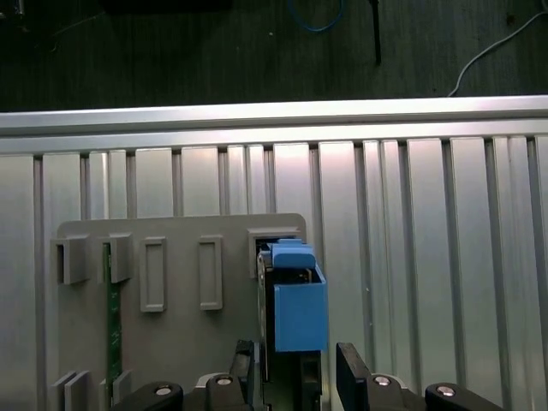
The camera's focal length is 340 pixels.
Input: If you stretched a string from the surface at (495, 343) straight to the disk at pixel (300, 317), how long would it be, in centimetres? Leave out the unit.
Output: 25.7
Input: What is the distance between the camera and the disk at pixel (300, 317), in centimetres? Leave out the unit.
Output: 13.2
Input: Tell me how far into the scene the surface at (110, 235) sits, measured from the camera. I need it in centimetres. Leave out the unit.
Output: 27.4
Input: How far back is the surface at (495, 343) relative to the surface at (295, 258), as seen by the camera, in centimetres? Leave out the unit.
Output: 16.6
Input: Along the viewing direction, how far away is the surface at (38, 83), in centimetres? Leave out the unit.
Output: 109.3
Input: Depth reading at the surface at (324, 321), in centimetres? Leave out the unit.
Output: 13.4
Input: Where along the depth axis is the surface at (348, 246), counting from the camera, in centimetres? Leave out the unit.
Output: 29.3
